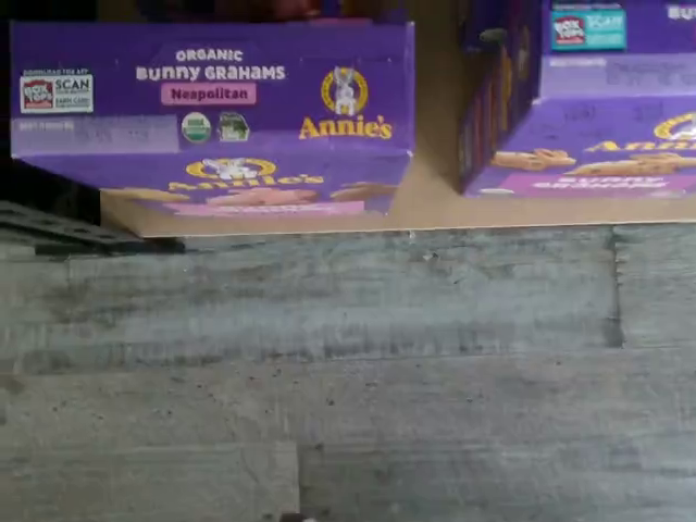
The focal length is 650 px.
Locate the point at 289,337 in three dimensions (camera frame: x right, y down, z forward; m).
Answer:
(-0.051, 0.048, 0.489)

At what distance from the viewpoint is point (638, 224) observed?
487mm

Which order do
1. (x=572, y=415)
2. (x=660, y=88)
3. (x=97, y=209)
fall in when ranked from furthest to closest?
(x=572, y=415)
(x=97, y=209)
(x=660, y=88)

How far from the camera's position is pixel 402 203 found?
42.3 centimetres

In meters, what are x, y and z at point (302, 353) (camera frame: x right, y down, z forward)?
(-0.041, 0.060, 0.488)

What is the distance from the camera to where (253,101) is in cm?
22.0

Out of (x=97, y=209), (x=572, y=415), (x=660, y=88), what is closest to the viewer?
(x=660, y=88)

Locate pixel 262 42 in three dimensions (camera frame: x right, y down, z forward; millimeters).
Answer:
(-32, -77, 221)

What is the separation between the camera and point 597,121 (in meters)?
0.246

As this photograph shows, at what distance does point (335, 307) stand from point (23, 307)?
0.772 ft

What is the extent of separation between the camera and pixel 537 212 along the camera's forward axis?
42.0cm

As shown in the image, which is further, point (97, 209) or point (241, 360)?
point (241, 360)

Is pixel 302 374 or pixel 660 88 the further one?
pixel 302 374

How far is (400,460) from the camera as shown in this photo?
0.480 metres

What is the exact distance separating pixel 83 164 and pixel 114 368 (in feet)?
0.945

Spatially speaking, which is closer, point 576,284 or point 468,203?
point 468,203

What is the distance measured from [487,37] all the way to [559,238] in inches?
6.41

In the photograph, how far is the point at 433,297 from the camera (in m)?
0.488

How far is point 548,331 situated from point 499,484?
11.7 centimetres

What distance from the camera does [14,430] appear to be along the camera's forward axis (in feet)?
1.611

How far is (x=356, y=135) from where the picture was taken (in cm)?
22.1

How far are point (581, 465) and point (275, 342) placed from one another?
23.9 cm

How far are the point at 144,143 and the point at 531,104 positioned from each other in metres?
0.134
